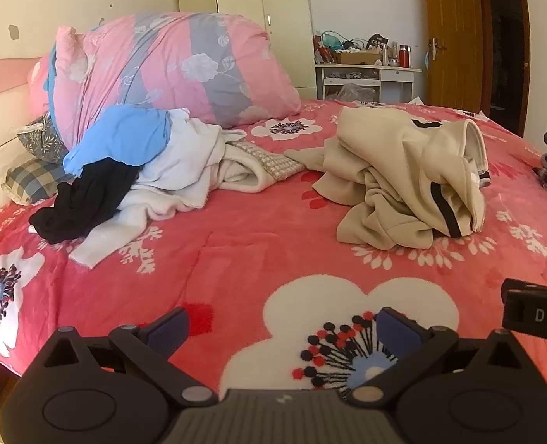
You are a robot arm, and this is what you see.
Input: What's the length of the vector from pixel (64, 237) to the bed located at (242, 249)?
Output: 13.9 inches
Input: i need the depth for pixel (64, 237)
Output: 17.0 inches
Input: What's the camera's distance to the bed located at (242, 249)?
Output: 14.5 inches
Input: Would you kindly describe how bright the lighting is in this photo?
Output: Bright and fairly even.
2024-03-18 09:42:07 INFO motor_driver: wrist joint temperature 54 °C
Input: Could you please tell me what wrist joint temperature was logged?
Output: The logged wrist joint temperature was 54 °C.
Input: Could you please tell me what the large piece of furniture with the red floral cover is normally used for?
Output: It is normally used for sleeping or resting on.
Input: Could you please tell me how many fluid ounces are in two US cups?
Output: 16 US fluid ounces.
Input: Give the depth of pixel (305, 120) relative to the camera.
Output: 38.1 inches
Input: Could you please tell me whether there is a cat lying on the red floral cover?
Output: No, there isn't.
